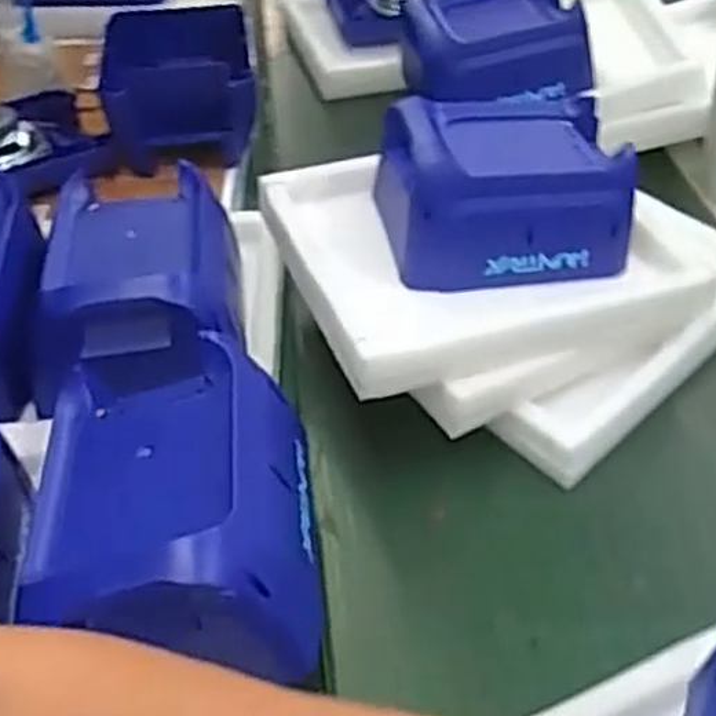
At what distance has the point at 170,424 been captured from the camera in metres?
0.711

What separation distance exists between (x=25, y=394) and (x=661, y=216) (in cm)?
61.3

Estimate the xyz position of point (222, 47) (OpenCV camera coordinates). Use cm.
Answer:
(-17.1, -39.5, 118.2)

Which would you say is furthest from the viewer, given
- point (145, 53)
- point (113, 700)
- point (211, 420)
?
point (145, 53)

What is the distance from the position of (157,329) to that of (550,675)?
41.0 cm

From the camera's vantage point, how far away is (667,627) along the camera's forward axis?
2.236ft

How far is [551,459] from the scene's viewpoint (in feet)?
2.623

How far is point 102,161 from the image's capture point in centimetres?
116.1

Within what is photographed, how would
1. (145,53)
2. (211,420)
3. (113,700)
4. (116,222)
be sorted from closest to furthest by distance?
1. (113,700)
2. (211,420)
3. (116,222)
4. (145,53)

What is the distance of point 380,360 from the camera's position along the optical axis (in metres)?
0.741

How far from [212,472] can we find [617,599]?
1.087 feet

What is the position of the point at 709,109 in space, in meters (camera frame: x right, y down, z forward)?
(0.431, -0.303, 1.077)

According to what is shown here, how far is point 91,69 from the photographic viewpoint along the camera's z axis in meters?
1.429

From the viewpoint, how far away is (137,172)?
1180 millimetres

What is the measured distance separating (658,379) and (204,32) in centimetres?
73.3

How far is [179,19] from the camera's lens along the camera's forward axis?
48.16 inches

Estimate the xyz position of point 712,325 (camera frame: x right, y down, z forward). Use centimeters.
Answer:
(34.7, -3.1, 88.9)

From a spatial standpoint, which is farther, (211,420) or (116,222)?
(116,222)

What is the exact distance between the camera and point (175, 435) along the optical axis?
0.706m

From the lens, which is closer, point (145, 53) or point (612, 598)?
point (612, 598)

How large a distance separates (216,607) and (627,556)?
1.207 ft

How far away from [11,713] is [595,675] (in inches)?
15.40
